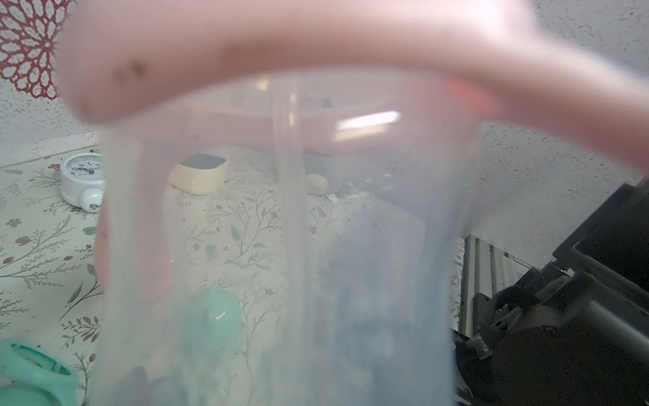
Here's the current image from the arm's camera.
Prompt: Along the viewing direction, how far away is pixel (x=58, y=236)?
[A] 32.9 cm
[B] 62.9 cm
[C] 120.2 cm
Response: A

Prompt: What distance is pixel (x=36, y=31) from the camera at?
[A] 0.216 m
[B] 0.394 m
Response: B

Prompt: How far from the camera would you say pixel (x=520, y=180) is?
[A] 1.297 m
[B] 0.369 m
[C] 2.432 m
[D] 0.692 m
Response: D

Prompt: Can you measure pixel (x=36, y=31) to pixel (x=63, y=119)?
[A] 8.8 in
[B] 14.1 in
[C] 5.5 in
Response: C

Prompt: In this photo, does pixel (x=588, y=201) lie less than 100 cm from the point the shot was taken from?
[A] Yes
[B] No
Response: A

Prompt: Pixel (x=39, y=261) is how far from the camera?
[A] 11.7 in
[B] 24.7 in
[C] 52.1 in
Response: A

